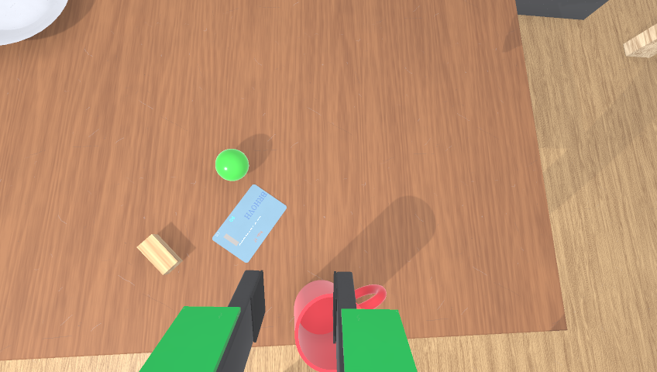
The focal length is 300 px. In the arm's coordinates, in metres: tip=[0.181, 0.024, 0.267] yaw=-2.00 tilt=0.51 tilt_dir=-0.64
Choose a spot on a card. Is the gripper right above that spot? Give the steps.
Card: at (249, 223)
Spot straight below the gripper: (294, 258)
Offset right in the picture ≈ -0.057 m
Offset up in the picture ≈ 0.043 m
Picture right, in the arm's axes = (cos(yaw), sin(yaw)) = (cos(-2.00), sin(-2.00)) = (-0.416, -0.909)
Picture up, in the arm's axes = (-sin(yaw), cos(yaw)) = (0.909, -0.416)
Move = offset right × picture right + offset up × picture up = -0.057 × (-0.416, -0.909) + 0.043 × (0.909, -0.416) = (0.063, 0.034) m
Target = tip + move = (0.181, 0.024) + (0.063, 0.034) = (0.244, 0.058) m
Length of the move = √(0.063² + 0.034²) = 0.072 m
Lined up (within 0.02 m)? 0.072 ≥ 0.02, so no
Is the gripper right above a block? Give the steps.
Block: at (159, 254)
Spot straight below the gripper: (294, 258)
Offset right in the picture ≈ -0.154 m
Offset up in the picture ≈ 0.004 m
Picture right, in the arm's axes = (cos(yaw), sin(yaw)) = (cos(-2.00), sin(-2.00)) = (-0.416, -0.909)
Picture up, in the arm's axes = (-sin(yaw), cos(yaw)) = (0.909, -0.416)
Move = offset right × picture right + offset up × picture up = -0.154 × (-0.416, -0.909) + 0.004 × (0.909, -0.416) = (0.068, 0.138) m
Target = tip + move = (0.181, 0.024) + (0.068, 0.138) = (0.249, 0.162) m
Length of the move = √(0.068² + 0.138²) = 0.154 m
Lined up (within 0.02 m)? 0.154 ≥ 0.02, so no
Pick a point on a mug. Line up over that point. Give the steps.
Mug: at (321, 322)
Spot straight below the gripper: (294, 258)
Offset right in the picture ≈ 0.036 m
Offset up in the picture ≈ -0.075 m
Picture right, in the arm's axes = (cos(yaw), sin(yaw)) = (cos(-2.00), sin(-2.00)) = (-0.416, -0.909)
Picture up, in the arm's axes = (-sin(yaw), cos(yaw)) = (0.909, -0.416)
Move = offset right × picture right + offset up × picture up = 0.036 × (-0.416, -0.909) + (-0.075) × (0.909, -0.416) = (-0.083, -0.002) m
Target = tip + move = (0.181, 0.024) + (-0.083, -0.002) = (0.098, 0.022) m
Length of the move = √((-0.083)² + (-0.002)²) = 0.083 m
Lined up already (within 0.02 m)? 0.083 ≥ 0.02, so no
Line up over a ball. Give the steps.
Ball: at (232, 164)
Spot straight below the gripper: (294, 258)
Offset right in the picture ≈ -0.076 m
Offset up in the picture ≈ 0.108 m
Picture right, in the arm's axes = (cos(yaw), sin(yaw)) = (cos(-2.00), sin(-2.00)) = (-0.416, -0.909)
Picture up, in the arm's axes = (-sin(yaw), cos(yaw)) = (0.909, -0.416)
Move = offset right × picture right + offset up × picture up = -0.076 × (-0.416, -0.909) + 0.108 × (0.909, -0.416) = (0.130, 0.024) m
Target = tip + move = (0.181, 0.024) + (0.130, 0.024) = (0.311, 0.048) m
Length of the move = √(0.130² + 0.024²) = 0.132 m
Lined up already (within 0.02 m)? 0.132 ≥ 0.02, so no
